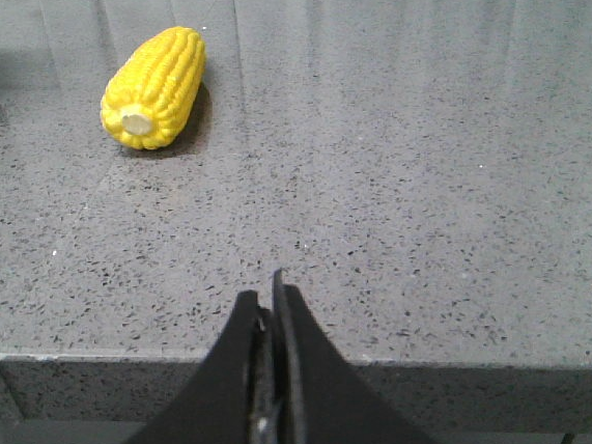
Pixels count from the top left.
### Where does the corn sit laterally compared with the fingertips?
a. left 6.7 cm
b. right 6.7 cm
a

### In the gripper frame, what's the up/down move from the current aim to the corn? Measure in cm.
Up 1.8 cm.

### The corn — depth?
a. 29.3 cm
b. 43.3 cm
a

